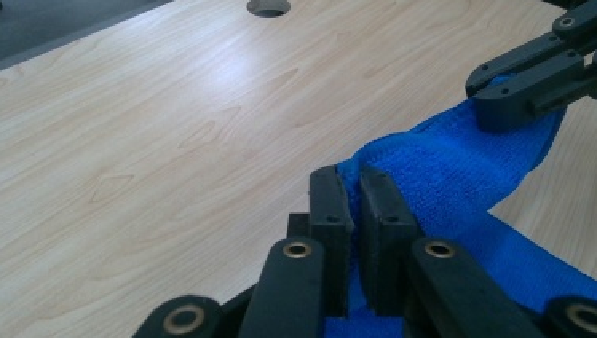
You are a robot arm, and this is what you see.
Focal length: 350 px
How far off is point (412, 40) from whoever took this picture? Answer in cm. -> about 36.0 centimetres
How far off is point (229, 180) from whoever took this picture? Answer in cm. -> about 24.7 centimetres
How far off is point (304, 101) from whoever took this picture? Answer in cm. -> about 30.0 centimetres
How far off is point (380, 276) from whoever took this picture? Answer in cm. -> about 7.4 centimetres
